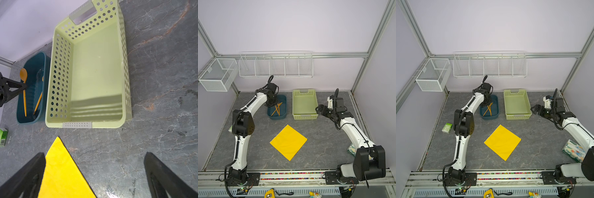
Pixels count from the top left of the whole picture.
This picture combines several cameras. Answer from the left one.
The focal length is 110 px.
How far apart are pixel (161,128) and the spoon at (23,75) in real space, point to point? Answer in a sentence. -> The distance of pixel (161,128) from the spoon at (23,75) is about 46.3cm.
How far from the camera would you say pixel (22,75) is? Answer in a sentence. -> Pixel (22,75) is at a depth of 40.2cm.
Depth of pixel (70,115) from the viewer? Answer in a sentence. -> In camera coordinates, pixel (70,115) has a depth of 34.6cm.
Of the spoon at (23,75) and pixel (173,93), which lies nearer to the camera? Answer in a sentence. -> Out of the spoon at (23,75) and pixel (173,93), closest to the camera is pixel (173,93).
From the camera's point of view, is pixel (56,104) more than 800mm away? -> no
